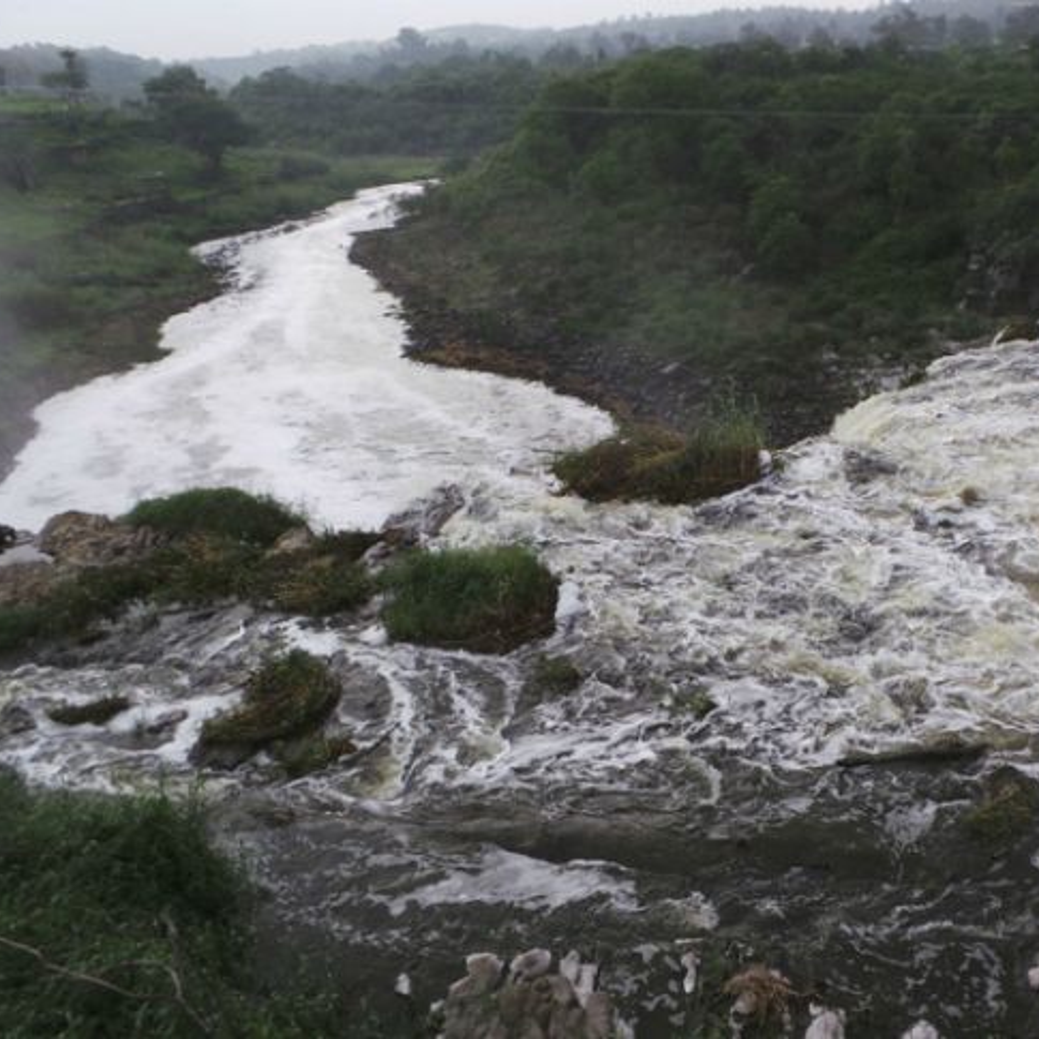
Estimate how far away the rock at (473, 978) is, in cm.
581.4
